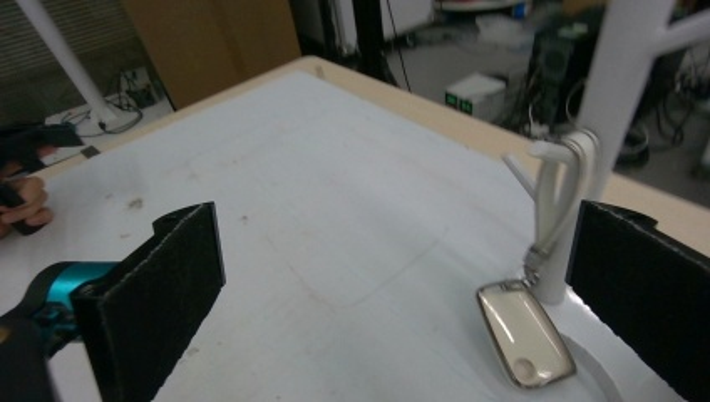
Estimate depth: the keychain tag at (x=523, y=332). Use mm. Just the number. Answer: 238
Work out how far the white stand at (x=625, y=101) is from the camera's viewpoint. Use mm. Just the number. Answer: 158
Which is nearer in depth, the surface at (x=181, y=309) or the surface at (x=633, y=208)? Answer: surface at (x=181, y=309)
